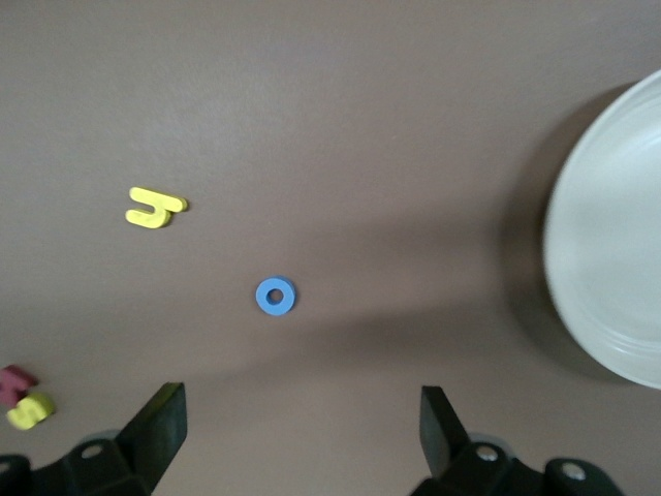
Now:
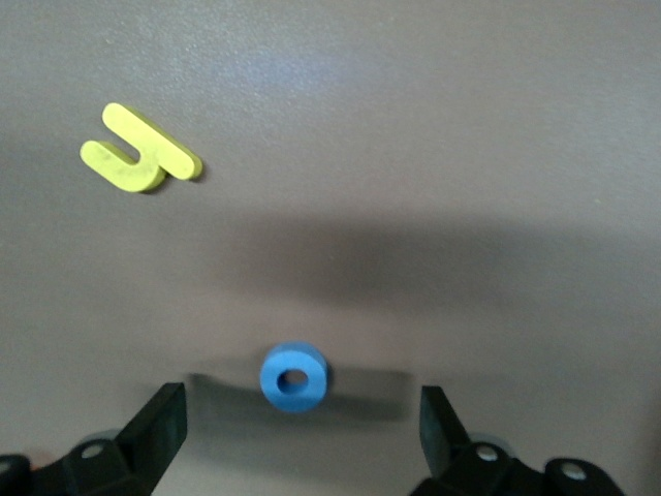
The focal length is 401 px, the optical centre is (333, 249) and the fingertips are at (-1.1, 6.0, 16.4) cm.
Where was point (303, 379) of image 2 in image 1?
[280, 295]
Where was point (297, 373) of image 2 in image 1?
[276, 293]
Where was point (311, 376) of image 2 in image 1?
[281, 290]
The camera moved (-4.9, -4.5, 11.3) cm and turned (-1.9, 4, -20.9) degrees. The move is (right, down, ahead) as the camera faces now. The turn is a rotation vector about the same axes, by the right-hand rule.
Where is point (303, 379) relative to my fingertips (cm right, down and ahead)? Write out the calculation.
Match in image 1: (280, 295)
Lens distortion: small
With the camera's turn undone = (280, 295) rotated by (1.9, -4, 20.9) degrees = (241, 255)
Parallax in y = 255 − 379 = -124 px
Pixels from centre = 255 − 249 = 6 px
Depth = (focal length × move down − pixels from centre × move ahead) / parallax = (401 × (-4.5) − 6 × 11.3) / (-124) = (-1804.5 − 67.8) / (-124) = -1872.3 / (-124) = 15.1 cm
Right of the camera = (x − centre x) × depth / focal length = (303 − 333) × 15.1 / 401 = -1.1 cm
Down from the camera = (y − centre y) × depth / focal length = (379 − 249) × 15.1 / 401 = 4.9 cm
From the fingertips = (right, down, depth) − fingertips = (-1.1, 4.9, 15.1) − (-1.1, 6.0, 16.4) = (0.0, -1.1, -1.3) cm
Would closing now pinch that exact spot? maybe
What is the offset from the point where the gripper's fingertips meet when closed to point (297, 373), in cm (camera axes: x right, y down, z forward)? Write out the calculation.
Match in image 1: (276, 293)
Lens distortion: small
With the camera's turn undone = (276, 293) rotated by (1.9, -4, 20.9) degrees = (238, 252)
Parallax in y = 252 − 373 = -121 px
Pixels from centre = 252 − 249 = 3 px
Depth = (focal length × move down − pixels from centre × move ahead) / parallax = (401 × (-4.5) − 3 × 11.3) / (-121) = (-1804.5 − 33.9) / (-121) = -1838.4 / (-121) = 15.2 cm
Right of the camera = (x − centre x) × depth / focal length = (297 − 333) × 15.2 / 401 = -1.4 cm
Down from the camera = (y − centre y) × depth / focal length = (373 − 249) × 15.2 / 401 = 4.7 cm
From the fingertips = (right, down, depth) − fingertips = (-1.4, 4.7, 15.2) − (-1.1, 6.0, 16.4) = (-0.3, -1.3, -1.2) cm
Would closing now pinch that exact spot? maybe
